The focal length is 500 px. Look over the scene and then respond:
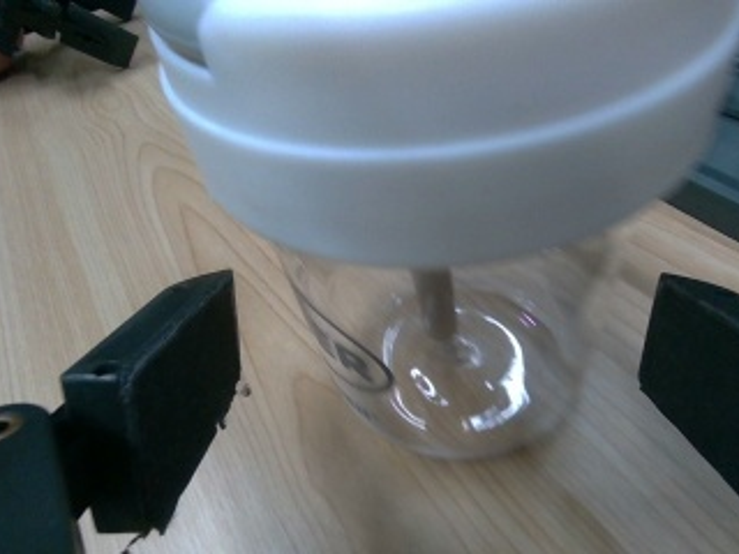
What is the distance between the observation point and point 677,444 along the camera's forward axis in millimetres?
123

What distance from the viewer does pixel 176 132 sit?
0.268 meters

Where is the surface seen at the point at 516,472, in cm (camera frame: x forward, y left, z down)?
(12.6, -3.7, 5.0)

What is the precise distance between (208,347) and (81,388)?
0.021 metres

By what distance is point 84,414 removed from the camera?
0.209 feet

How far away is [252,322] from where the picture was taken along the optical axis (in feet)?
0.568

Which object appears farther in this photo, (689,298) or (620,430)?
(620,430)

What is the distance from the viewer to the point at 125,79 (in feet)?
1.059

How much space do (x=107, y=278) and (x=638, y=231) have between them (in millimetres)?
199

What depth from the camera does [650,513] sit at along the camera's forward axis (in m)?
0.114

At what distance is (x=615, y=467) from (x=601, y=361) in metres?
0.031

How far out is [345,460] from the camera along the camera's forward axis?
13.5cm

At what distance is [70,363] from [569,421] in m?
0.161

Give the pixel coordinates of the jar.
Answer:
(444,231)

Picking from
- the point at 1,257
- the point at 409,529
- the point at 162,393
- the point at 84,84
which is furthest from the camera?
the point at 84,84

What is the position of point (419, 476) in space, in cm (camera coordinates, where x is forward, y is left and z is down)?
(12.9, -1.3, 5.2)

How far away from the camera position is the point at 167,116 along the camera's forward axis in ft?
0.923

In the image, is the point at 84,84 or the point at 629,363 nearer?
the point at 629,363
